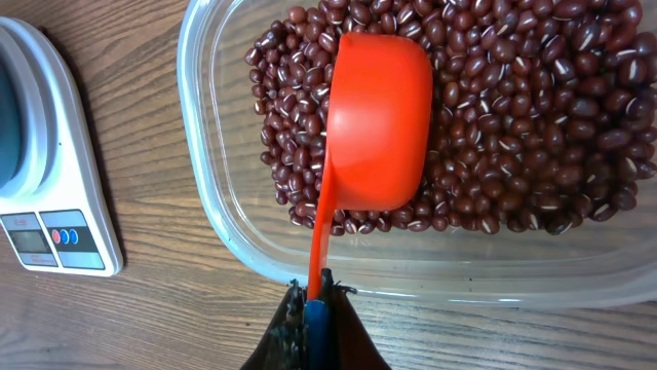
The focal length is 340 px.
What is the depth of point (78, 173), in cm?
25.6
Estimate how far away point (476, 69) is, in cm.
11.0
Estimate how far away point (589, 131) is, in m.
0.097
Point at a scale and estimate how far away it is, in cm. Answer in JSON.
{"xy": [55, 220], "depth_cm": 28.4}
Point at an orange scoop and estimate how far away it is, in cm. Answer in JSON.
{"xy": [382, 88], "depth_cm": 9.9}
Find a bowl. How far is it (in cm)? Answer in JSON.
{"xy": [587, 267], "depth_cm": 14.4}
